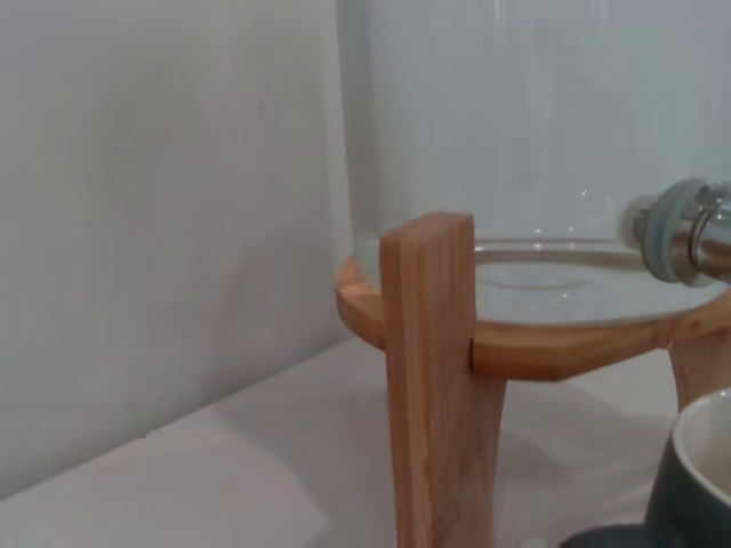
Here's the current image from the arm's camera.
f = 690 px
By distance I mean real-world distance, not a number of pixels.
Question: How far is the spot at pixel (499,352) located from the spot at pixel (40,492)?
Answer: 0.236 m

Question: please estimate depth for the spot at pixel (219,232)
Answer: 0.394 m

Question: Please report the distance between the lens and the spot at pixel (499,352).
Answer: 0.213 m

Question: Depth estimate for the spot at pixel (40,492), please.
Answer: 0.327 m

